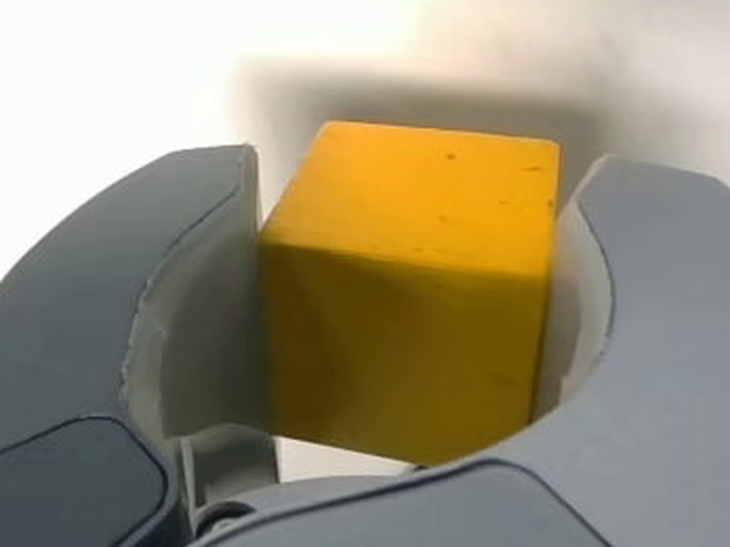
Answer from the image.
Tell me which of the spot at column 609, row 463 and the spot at column 716, row 15 sits nearer to the lens.
[A] the spot at column 609, row 463
[B] the spot at column 716, row 15
=> A
whether the spot at column 398, row 493 is farther from the viewer than the spot at column 482, row 415
[A] Yes
[B] No
=> B
what is distance between the yellow cube at column 417, row 291 and the spot at column 482, row 415
[A] 4 centimeters
[B] 2 centimeters
=> B
From where this photo was taken, how far away is the yellow cube at column 417, row 291?
[A] 19 centimeters
[B] 6 centimeters
[C] 11 centimeters
[D] 35 centimeters
=> C
how far away is the spot at column 352, row 257 from the camera in this shot
[A] 5 centimeters
[B] 7 centimeters
[C] 11 centimeters
=> C
